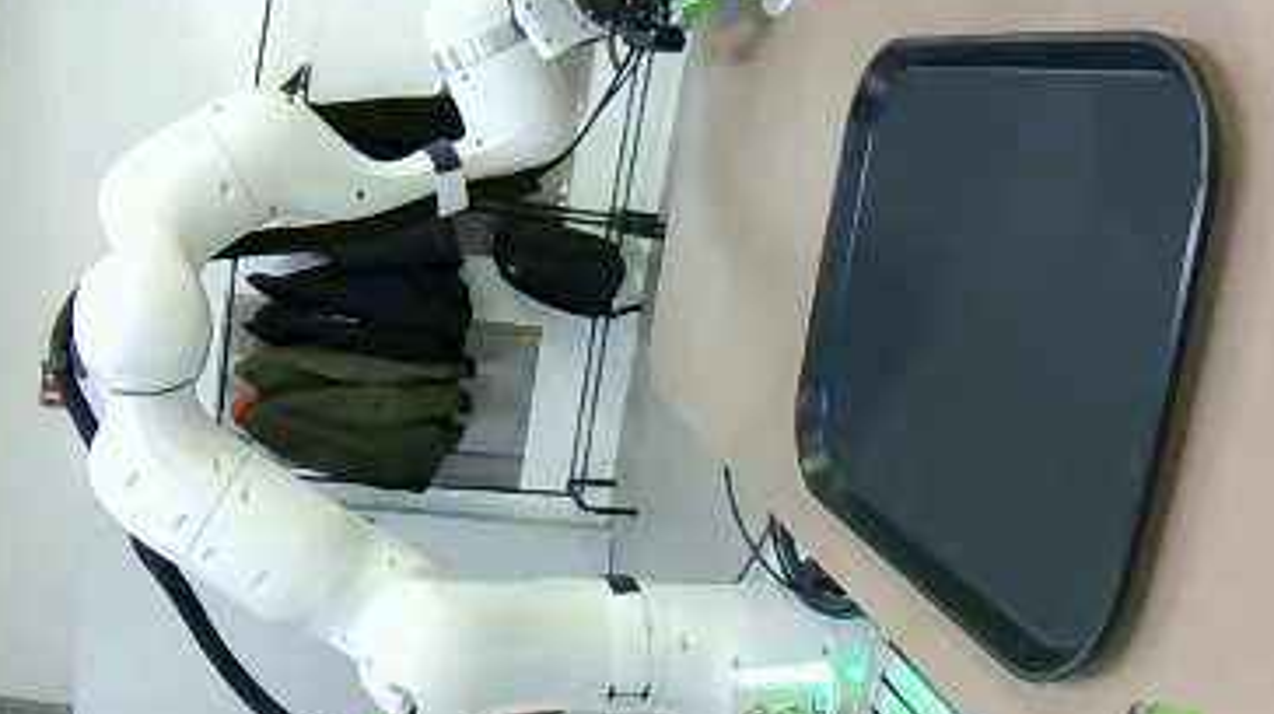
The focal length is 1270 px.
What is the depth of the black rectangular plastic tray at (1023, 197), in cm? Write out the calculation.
Physical span ≈ 26.5 cm
Edge pixels: (950, 614), (1052, 35)
Span in the image = √((1052 - 950)² + (614 - 35)²) = 588 px
Depth = focal length · physical span / span in the image = 1270 · 26.5 / 588 = 57.2 cm
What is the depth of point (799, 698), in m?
0.995
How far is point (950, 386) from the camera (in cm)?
61.6
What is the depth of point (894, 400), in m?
0.675
